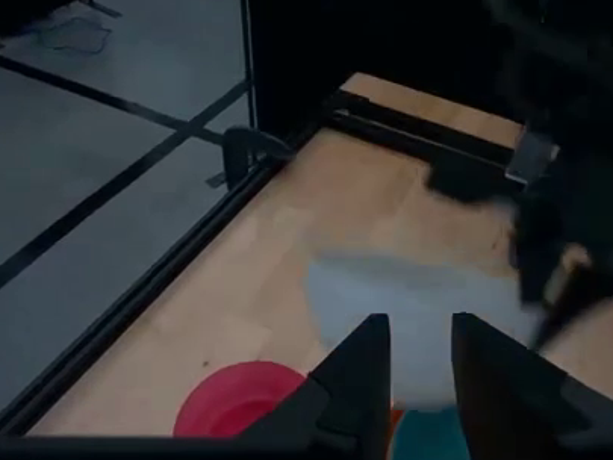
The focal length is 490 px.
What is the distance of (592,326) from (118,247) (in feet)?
4.988

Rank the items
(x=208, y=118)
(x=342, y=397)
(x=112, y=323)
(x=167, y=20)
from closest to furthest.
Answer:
(x=342, y=397) → (x=112, y=323) → (x=208, y=118) → (x=167, y=20)

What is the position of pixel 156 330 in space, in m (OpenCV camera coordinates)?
(-0.145, 0.100, 0.503)

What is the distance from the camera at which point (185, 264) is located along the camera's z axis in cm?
55.6

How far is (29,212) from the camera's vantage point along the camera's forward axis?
1.828 meters

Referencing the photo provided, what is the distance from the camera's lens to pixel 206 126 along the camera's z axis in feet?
7.317

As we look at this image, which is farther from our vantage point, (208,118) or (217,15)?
(217,15)

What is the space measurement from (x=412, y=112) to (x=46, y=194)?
5.096ft

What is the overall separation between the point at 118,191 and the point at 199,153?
1.141ft

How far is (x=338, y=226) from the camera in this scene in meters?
0.611

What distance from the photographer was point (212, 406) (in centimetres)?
43.3

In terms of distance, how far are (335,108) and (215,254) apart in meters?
0.329

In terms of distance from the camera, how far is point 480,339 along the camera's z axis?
84 mm

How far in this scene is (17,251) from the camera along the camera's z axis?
169.5 centimetres

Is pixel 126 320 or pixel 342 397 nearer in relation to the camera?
pixel 342 397

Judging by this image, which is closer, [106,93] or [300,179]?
[300,179]

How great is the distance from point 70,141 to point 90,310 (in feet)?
2.950

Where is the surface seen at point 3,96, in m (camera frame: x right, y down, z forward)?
(-1.304, -0.581, 2.349)

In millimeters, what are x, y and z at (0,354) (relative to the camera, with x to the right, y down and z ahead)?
(-817, 340, 1423)

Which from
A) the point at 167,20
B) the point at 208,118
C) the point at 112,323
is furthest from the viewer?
the point at 167,20

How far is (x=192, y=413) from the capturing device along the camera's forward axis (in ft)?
1.398

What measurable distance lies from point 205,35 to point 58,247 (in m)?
1.629

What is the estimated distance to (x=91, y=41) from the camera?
2749 mm
